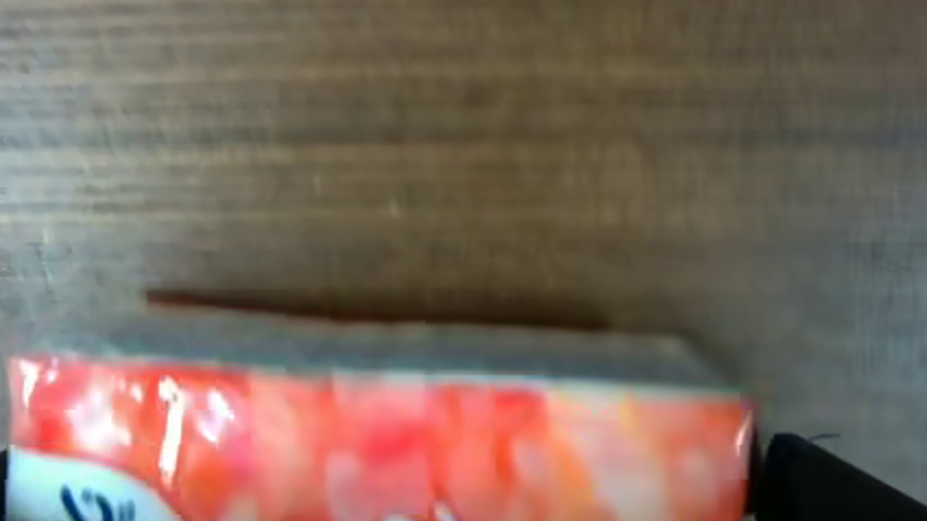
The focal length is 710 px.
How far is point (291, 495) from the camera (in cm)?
7.3
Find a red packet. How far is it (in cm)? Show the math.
Location: (267, 458)
Edge pixels: (11, 455), (747, 455)
Size in pixels = 747 − 11 = 736 px
True size ≈ 7.9 cm
Depth = focal length × true size / size in pixels = 710 × 7.9 / 736 = 7.6 cm
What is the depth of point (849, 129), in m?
0.098
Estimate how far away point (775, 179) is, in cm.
9.8
